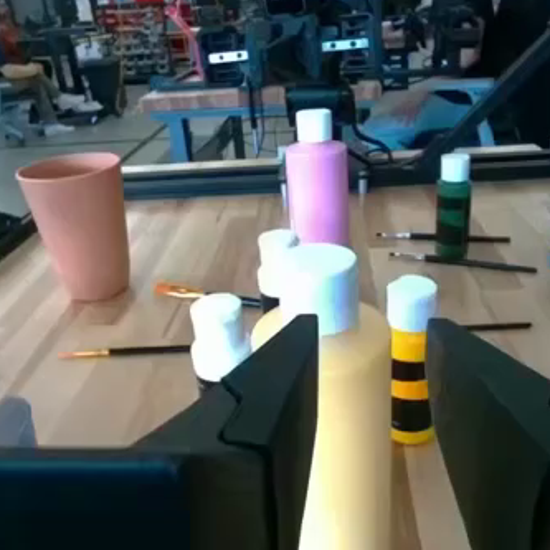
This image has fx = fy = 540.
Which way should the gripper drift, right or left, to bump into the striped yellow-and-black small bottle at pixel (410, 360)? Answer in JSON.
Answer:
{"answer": "right"}
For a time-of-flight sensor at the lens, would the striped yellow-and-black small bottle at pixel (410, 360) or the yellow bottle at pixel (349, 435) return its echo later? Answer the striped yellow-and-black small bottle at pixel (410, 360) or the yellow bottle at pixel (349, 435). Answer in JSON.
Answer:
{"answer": "the striped yellow-and-black small bottle"}
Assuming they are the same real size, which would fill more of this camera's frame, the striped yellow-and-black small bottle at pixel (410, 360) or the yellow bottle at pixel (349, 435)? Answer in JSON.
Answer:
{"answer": "the yellow bottle"}
